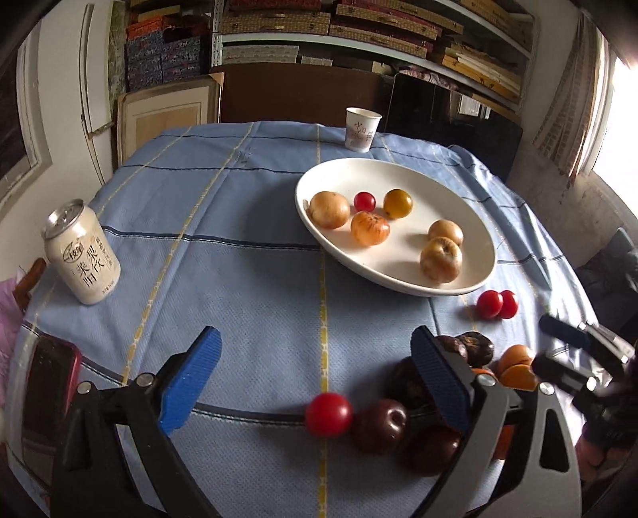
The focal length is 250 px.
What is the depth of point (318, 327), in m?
0.19
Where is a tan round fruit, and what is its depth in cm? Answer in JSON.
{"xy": [329, 209], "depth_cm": 24.5}
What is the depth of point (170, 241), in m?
0.23
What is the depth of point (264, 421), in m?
0.14
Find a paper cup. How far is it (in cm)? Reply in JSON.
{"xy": [362, 129], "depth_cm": 42.1}
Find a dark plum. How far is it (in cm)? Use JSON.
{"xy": [379, 426], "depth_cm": 11.5}
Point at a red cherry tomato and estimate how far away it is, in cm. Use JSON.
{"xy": [329, 414], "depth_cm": 12.5}
